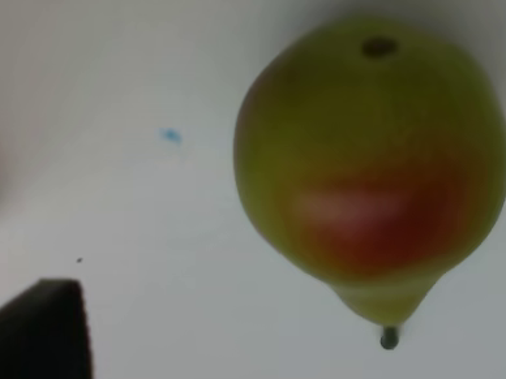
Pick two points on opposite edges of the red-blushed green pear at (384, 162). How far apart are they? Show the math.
Physical span: about 6.6 cm
Opposite edges: (271, 62), (478, 245)
Span in pixels = sqrt((478 - 271)^2 + (245 - 62)^2) = 276 px
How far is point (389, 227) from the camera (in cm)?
17.0
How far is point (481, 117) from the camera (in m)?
0.183
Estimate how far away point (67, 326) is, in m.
0.111
